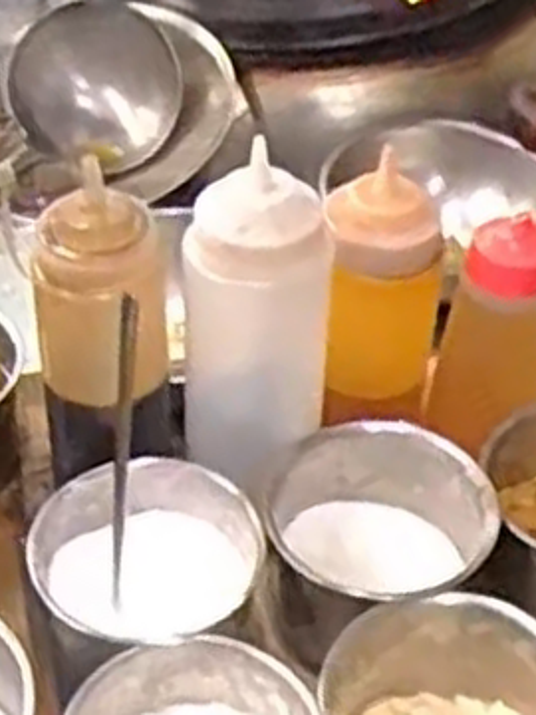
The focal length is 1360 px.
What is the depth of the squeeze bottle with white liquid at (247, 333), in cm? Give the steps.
Edge pixels: (254, 135), (254, 487)
True size ~ 18.7 cm
Size in the image = 487 - 135 = 352 px
Distance from the camera = focal length * true size / size in the image = 1360 * 18.7 / 352 = 72.2 cm
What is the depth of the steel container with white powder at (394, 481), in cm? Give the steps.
Edge pixels: (265, 510), (499, 510)
True size ~ 12.7 cm
Size in the image = 499 - 265 = 234 px
Distance from the camera = focal length * true size / size in the image = 1360 * 12.7 / 234 = 73.8 cm
